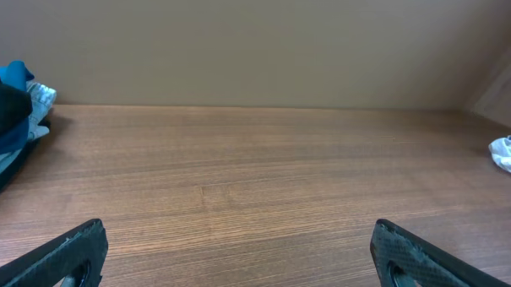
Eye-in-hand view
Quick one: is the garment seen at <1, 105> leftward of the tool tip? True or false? True.
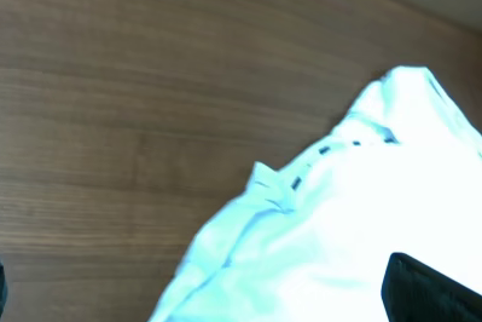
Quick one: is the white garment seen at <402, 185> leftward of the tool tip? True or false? False.
